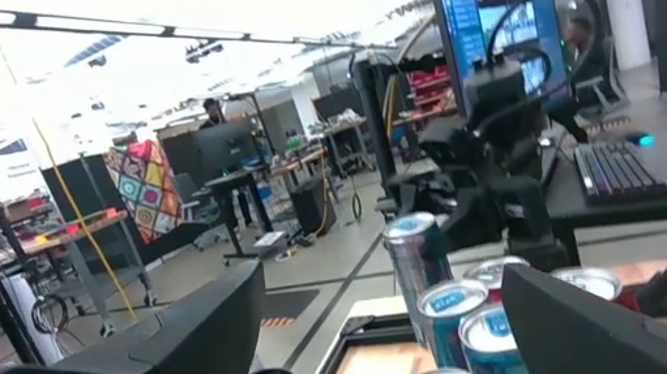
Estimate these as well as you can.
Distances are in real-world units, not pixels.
pixel (353, 353) to pixel (310, 302) dist - 228 centimetres
range to pixel (179, 69) - 524 centimetres
est. distance pixel (268, 279) to pixel (503, 342) - 361 centimetres
true distance pixel (179, 69) to pixel (465, 317) - 555 centimetres
